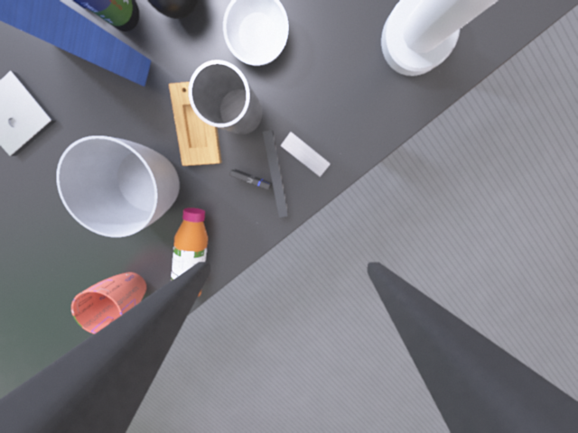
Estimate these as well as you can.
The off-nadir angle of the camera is 14°.
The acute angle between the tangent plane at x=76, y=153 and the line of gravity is 3°.
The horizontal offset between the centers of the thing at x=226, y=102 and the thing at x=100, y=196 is 181 mm.
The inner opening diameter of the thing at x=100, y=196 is 118 mm.
